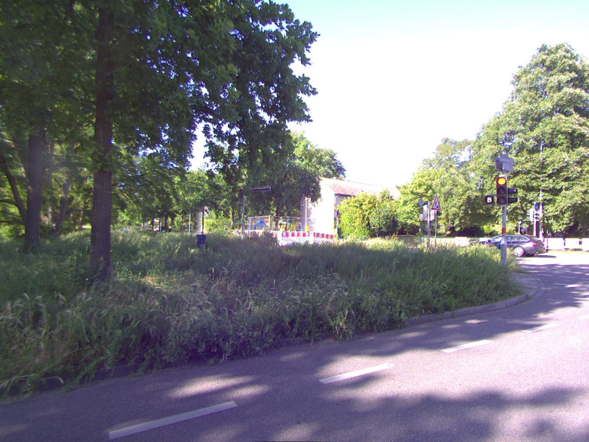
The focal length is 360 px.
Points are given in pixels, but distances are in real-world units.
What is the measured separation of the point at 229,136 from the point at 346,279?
152 inches

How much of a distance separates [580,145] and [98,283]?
32.7 metres

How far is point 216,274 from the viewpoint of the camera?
273 inches

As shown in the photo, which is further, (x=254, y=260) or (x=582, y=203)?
(x=582, y=203)

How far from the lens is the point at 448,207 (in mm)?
32998

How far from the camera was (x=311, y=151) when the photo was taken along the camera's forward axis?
32034mm

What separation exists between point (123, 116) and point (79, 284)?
8.10ft

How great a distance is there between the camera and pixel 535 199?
28.6 metres

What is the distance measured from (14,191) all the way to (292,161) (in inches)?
791

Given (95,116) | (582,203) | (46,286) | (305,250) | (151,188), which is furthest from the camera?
(151,188)

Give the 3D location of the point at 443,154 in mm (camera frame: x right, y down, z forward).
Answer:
(22140, -9513, 54107)

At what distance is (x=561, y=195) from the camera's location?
28.3 meters

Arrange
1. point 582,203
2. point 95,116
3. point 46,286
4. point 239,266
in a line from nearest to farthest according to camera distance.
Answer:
1. point 46,286
2. point 95,116
3. point 239,266
4. point 582,203

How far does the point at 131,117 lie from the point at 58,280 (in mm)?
2656

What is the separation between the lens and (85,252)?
18.0 ft

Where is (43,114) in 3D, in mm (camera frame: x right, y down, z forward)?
(-6129, -2494, 8852)

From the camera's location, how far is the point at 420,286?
6422mm

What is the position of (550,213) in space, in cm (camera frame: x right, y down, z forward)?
(2020, -59, 2869)

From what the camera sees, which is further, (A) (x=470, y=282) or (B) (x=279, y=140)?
(A) (x=470, y=282)

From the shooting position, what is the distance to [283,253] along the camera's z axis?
8.87 m

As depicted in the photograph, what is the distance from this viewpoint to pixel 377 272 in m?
7.62

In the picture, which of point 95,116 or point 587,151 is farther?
point 587,151

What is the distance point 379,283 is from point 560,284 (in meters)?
7.09
